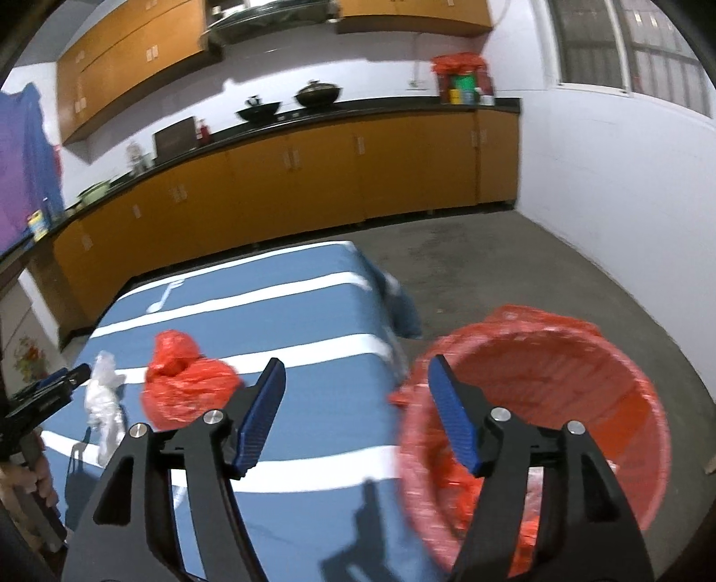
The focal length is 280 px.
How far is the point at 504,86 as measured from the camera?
1389mm

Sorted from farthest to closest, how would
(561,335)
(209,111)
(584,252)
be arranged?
(209,111) → (584,252) → (561,335)

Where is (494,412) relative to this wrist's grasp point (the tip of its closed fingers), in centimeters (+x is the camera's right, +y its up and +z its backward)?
(4.0, 0.0, 5.9)

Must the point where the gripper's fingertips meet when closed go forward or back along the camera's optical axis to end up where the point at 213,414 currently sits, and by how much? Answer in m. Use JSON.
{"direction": "back", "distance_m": 0.059}

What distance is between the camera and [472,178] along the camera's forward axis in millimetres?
1637

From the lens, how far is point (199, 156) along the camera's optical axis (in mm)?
1314

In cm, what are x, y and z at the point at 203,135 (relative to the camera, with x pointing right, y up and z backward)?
(-117.8, 118.8, -161.9)

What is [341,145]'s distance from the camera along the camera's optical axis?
1435mm

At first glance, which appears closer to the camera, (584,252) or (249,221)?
(584,252)

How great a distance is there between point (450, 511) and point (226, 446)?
160 mm

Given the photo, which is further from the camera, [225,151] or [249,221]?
[249,221]

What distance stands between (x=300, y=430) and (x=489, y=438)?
0.598 feet

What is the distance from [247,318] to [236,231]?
4.893ft

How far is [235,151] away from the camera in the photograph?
134.8 centimetres

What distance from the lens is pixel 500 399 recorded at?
0.999 ft

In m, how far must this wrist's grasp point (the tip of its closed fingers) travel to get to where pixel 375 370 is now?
0.132

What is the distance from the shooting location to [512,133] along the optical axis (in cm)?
145.2

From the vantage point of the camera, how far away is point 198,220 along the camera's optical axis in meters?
1.531

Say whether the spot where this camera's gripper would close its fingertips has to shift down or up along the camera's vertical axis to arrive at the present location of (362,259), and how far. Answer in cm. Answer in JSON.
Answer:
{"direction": "up", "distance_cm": 9.0}

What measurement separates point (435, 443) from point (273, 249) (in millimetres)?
1673

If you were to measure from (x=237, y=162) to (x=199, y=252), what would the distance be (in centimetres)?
67.6

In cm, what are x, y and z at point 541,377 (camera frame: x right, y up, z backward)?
(23.1, -10.8, -27.8)

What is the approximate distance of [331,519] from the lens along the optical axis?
140 mm

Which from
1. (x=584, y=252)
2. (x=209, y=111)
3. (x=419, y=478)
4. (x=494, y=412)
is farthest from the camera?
(x=209, y=111)

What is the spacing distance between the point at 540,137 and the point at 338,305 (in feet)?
5.992

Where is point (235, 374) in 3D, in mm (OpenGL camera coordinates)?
(-117, -79, -236)
